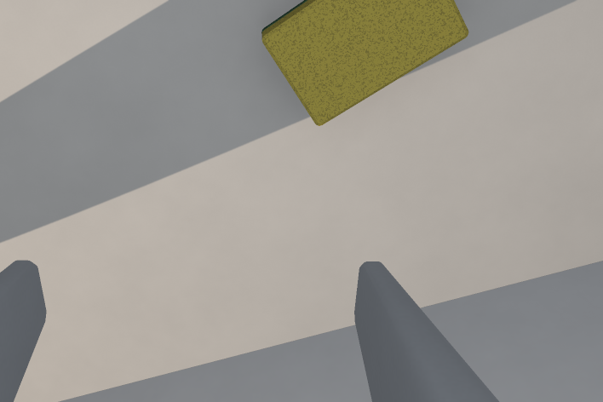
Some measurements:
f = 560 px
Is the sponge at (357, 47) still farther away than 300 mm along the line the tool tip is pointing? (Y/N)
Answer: N
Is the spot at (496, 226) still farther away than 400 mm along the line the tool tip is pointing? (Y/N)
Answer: N
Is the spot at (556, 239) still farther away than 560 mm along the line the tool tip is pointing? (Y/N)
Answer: N
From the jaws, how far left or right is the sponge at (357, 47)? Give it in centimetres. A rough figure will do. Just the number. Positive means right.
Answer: 7
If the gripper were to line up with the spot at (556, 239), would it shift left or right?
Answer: right
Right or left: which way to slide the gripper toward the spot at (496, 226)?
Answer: right
